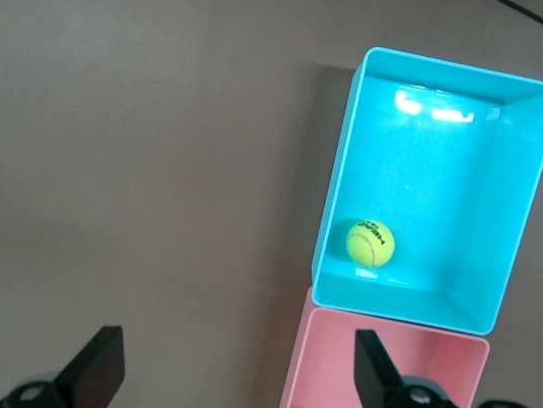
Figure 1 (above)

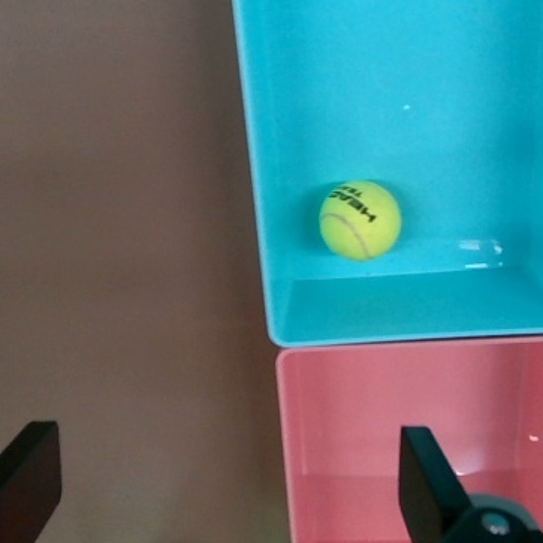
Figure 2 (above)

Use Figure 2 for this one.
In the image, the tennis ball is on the right.
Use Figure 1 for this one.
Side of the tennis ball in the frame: right.
